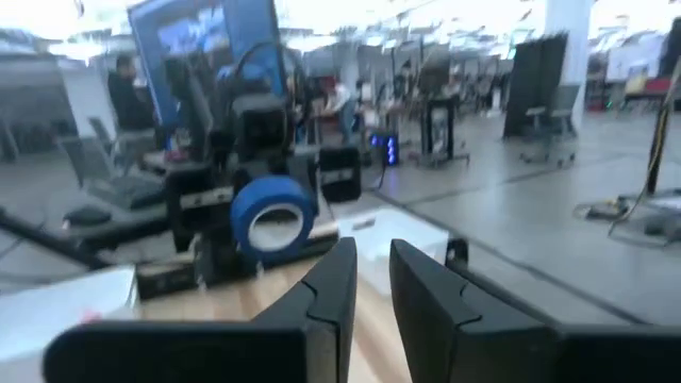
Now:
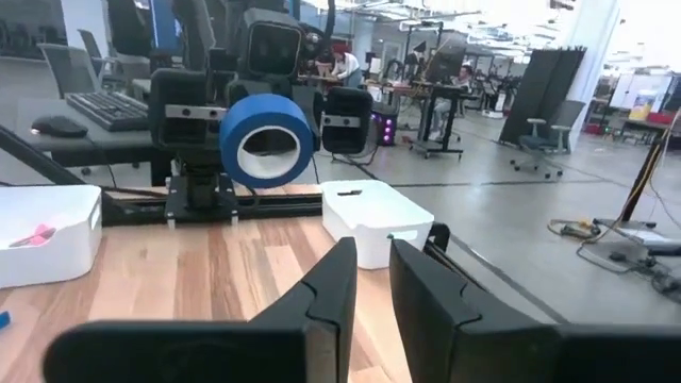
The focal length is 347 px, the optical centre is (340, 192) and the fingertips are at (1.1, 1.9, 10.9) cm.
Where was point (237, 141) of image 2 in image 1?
[246, 225]
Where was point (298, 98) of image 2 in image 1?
[293, 168]
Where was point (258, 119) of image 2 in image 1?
[260, 204]
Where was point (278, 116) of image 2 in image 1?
[277, 197]
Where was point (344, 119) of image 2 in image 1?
[338, 173]
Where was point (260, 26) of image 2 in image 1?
[248, 114]
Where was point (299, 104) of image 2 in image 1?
[295, 177]
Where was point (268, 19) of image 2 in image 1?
[254, 106]
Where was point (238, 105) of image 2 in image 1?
[242, 193]
